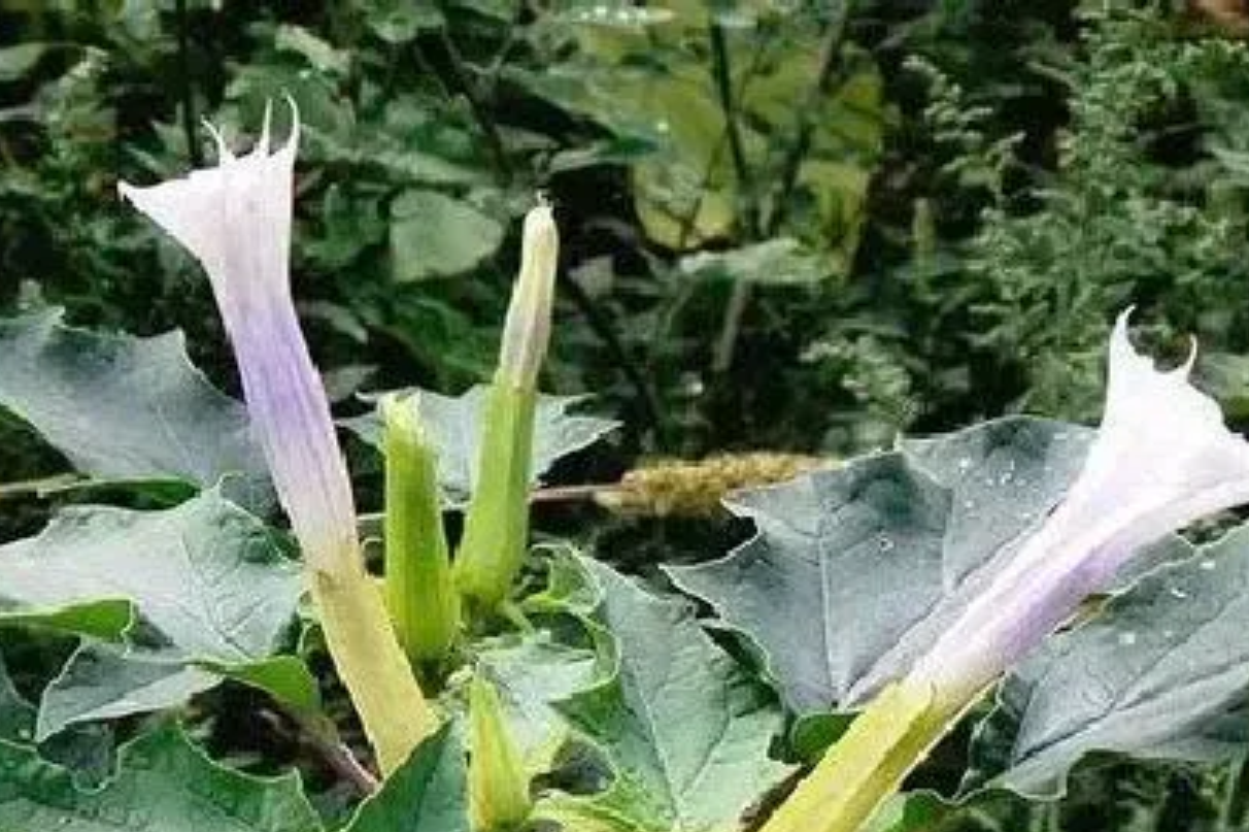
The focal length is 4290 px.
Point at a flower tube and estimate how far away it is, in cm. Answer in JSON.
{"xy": [295, 416], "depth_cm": 58.0}
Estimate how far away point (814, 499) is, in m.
0.614
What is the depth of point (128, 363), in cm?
66.3
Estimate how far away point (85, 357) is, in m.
0.663
